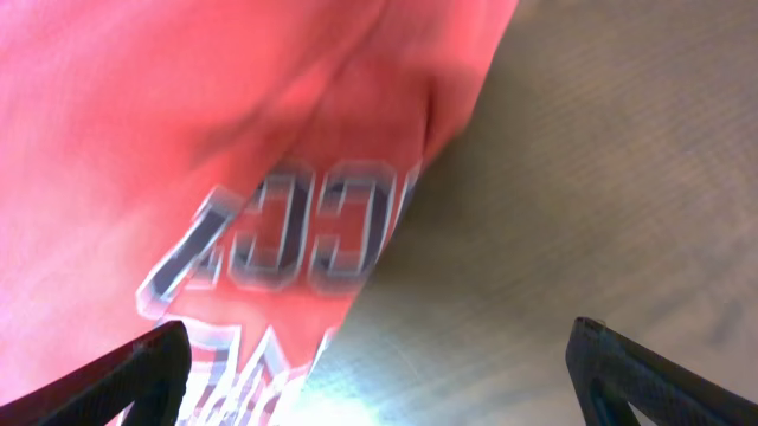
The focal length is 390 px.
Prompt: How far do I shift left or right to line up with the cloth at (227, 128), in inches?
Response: My estimate is 2.6 inches left.

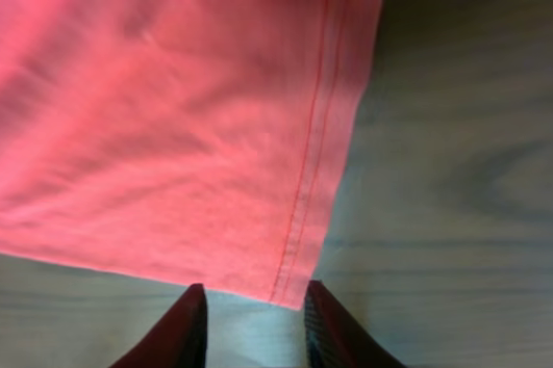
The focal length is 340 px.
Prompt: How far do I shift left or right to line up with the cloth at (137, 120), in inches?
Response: My estimate is 2.0 inches left.

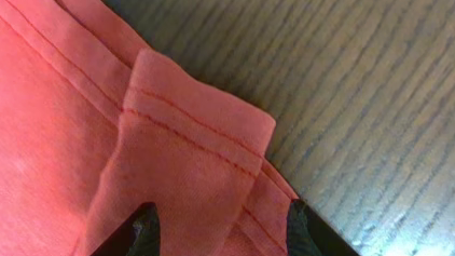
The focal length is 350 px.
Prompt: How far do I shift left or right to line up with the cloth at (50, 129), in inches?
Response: My estimate is 2.5 inches left.

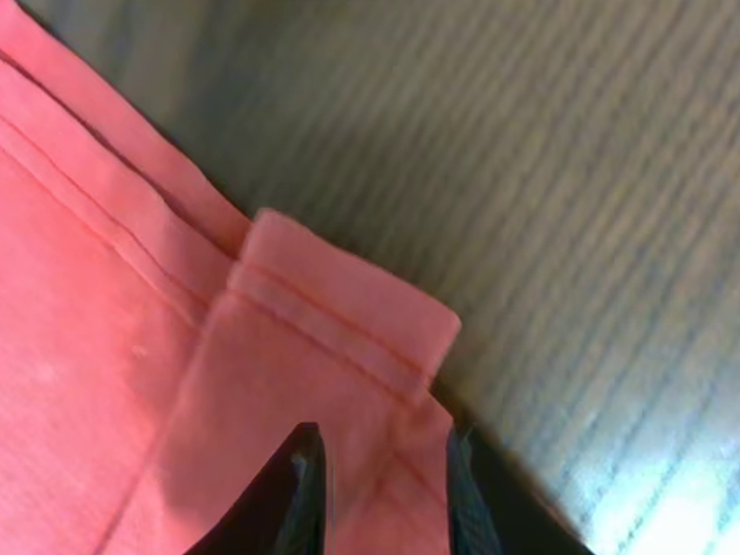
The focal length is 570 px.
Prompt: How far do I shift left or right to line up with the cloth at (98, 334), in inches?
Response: My estimate is 2.8 inches left.

